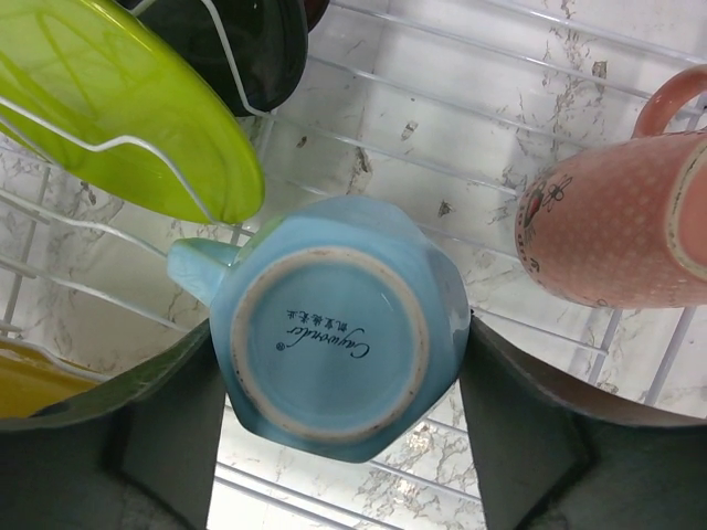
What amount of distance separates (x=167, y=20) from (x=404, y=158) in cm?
12.2

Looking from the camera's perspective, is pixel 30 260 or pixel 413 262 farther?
pixel 30 260

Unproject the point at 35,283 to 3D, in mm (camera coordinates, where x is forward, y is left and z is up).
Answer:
(257, 190, -10)

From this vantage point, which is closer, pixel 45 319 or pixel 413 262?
pixel 413 262

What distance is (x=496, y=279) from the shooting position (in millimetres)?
228

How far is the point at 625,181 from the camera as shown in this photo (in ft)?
0.435

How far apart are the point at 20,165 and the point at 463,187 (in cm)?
25.5

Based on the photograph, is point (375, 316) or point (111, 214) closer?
point (375, 316)

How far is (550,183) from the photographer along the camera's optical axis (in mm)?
176

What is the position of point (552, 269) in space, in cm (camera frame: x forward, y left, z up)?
(17.4, -8.1, -0.2)

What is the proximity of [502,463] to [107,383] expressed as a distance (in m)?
0.090

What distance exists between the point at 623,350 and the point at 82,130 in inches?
10.76

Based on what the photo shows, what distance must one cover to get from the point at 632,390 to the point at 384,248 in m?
0.200

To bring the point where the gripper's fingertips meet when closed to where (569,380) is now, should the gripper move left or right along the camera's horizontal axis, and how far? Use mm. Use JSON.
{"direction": "right", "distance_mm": 48}

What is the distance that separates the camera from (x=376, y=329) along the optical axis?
10.3 centimetres

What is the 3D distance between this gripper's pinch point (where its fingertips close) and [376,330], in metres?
0.047

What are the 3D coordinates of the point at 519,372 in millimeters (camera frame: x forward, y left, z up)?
(93, -36, -23)

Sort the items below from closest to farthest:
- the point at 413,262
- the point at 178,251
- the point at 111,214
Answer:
the point at 413,262, the point at 178,251, the point at 111,214

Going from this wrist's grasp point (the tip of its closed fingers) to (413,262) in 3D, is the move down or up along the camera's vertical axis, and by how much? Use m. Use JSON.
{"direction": "up", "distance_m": 0.022}

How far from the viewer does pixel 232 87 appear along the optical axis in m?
0.194

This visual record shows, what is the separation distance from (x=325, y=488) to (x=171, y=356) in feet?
0.590

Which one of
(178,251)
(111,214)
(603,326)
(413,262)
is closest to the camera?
(413,262)

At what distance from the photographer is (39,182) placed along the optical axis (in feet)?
0.824

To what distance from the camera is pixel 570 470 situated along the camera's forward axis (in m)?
0.069

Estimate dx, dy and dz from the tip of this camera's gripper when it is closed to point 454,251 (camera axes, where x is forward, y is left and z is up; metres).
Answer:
(0.080, -0.057, 0.029)

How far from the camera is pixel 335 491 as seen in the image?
247 mm

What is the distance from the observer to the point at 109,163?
0.189m
